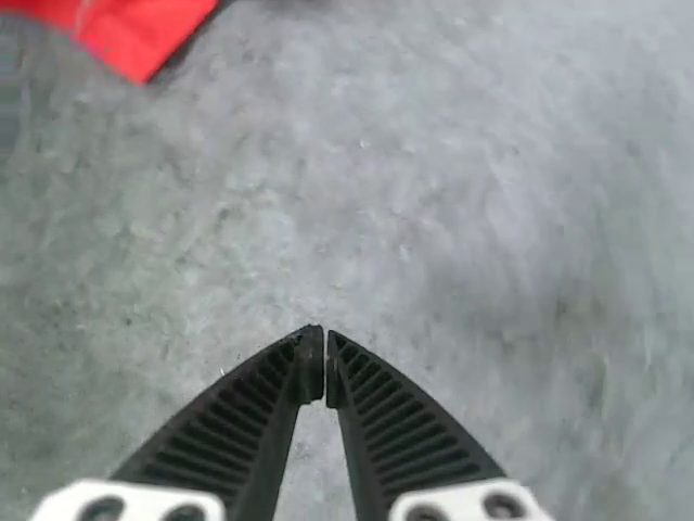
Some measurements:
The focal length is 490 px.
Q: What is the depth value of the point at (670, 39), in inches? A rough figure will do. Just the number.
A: 9
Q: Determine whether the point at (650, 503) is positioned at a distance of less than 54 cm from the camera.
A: Yes.
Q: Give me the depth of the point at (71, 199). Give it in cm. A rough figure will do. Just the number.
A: 21
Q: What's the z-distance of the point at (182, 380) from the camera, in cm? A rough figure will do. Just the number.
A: 21
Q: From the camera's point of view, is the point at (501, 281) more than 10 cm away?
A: Yes.
